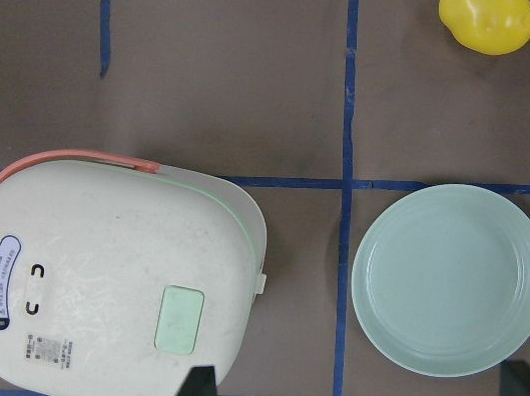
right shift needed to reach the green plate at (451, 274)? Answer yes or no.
Yes.

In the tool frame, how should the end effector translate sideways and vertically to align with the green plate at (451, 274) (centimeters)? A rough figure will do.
right by 12 / down by 5

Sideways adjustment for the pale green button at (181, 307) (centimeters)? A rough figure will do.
left by 10

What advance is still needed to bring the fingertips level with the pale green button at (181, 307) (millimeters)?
143

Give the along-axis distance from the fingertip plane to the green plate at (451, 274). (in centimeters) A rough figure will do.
32

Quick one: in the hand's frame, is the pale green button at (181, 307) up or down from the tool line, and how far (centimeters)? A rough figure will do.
down by 2

